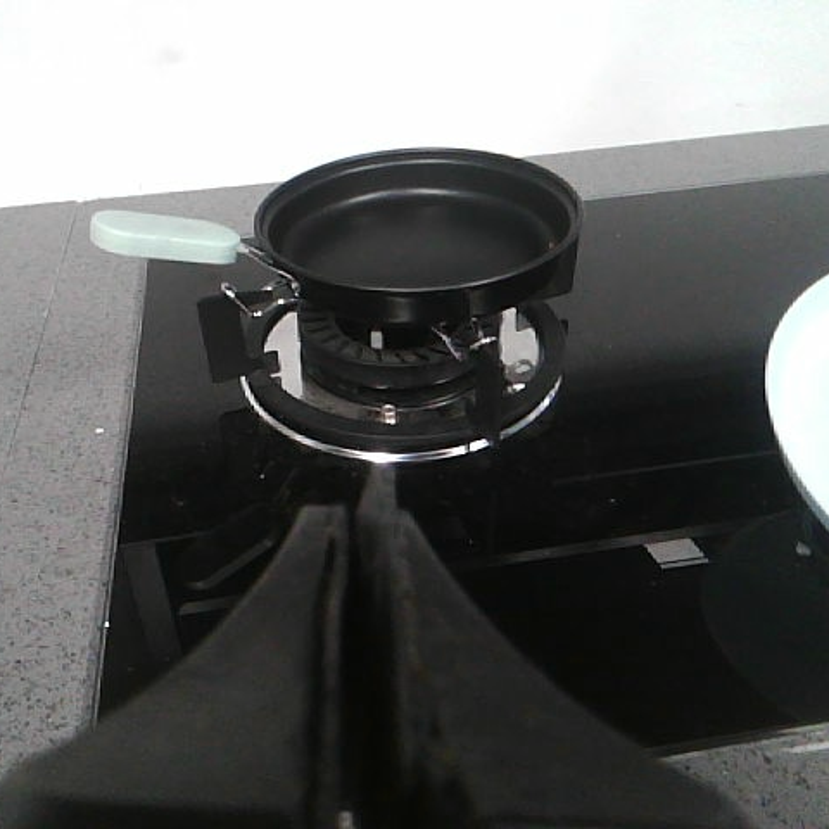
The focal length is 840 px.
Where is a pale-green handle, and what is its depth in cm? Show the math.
Pixel: (118, 232)
Edges: (90, 228), (239, 246)
Size in the image = sqrt((239 - 90)^2 + (246 - 228)^2) = 150 px
Physical size: about 6.4 cm
Depth = focal length * physical size / size in the image = 840 * 6.4 / 150 = 35.8 cm
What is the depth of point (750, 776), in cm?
28.3
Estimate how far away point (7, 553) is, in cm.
37.9
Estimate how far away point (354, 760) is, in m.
0.086
